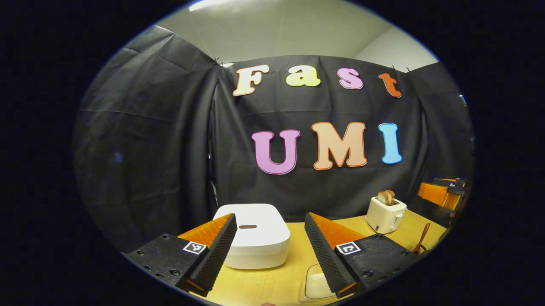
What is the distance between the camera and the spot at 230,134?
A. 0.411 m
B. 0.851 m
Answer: B
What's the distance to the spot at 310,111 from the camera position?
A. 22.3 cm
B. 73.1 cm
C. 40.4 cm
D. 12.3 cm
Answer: B
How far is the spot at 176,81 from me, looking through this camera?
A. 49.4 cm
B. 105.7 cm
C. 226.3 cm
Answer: A
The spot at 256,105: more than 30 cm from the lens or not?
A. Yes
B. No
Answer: A
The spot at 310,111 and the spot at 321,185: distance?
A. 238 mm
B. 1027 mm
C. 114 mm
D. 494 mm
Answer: D
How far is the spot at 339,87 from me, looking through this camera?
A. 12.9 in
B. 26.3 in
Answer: B
